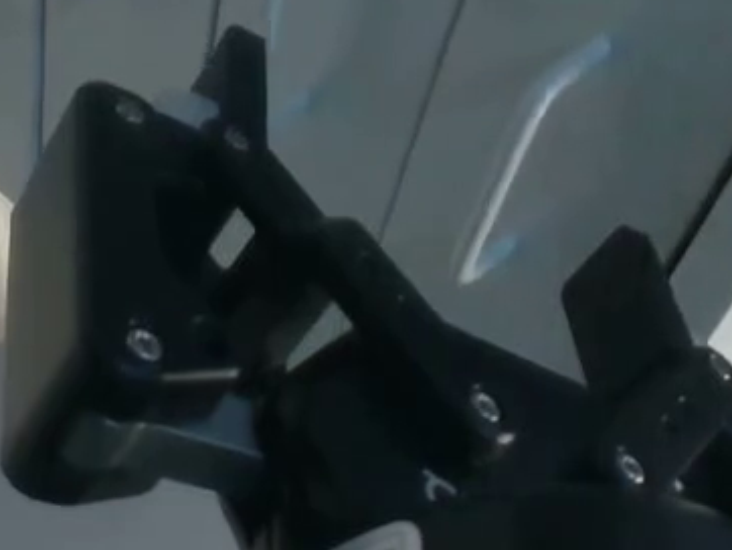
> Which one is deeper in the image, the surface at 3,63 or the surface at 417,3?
the surface at 3,63
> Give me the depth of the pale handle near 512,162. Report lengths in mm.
293 mm
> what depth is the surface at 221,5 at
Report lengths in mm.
366 mm
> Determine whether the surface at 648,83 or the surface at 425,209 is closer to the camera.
the surface at 648,83
